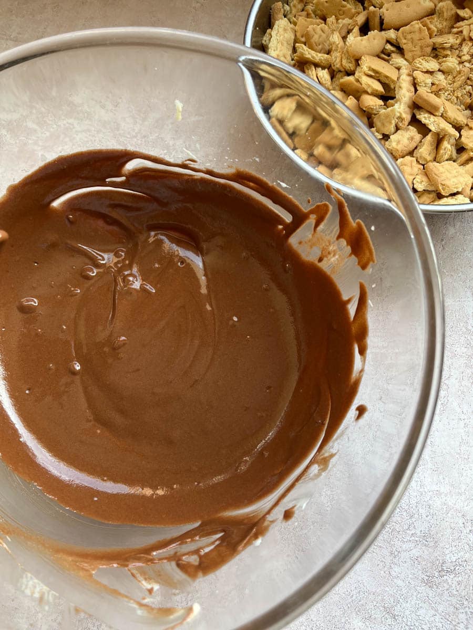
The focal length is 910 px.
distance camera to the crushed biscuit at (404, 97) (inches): 20.1
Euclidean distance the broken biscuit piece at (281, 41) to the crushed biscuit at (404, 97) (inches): 3.0
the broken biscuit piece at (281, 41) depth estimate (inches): 20.5
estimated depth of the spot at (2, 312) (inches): 19.4
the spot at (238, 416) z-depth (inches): 19.1
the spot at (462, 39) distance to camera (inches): 20.4
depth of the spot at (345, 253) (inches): 18.5
